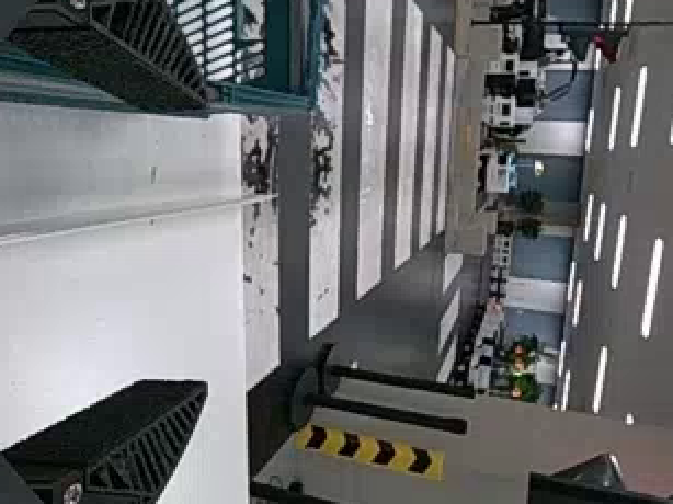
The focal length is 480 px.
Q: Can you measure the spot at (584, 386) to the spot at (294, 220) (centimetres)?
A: approx. 887.2 cm
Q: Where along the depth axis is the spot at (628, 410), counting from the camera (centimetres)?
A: approx. 599.4 cm
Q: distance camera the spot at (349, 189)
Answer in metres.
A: approx. 2.956 m
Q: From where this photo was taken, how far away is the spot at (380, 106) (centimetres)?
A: approx. 331.8 cm
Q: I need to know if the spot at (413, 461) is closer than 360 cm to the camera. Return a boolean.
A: true
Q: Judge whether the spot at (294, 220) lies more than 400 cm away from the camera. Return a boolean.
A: false
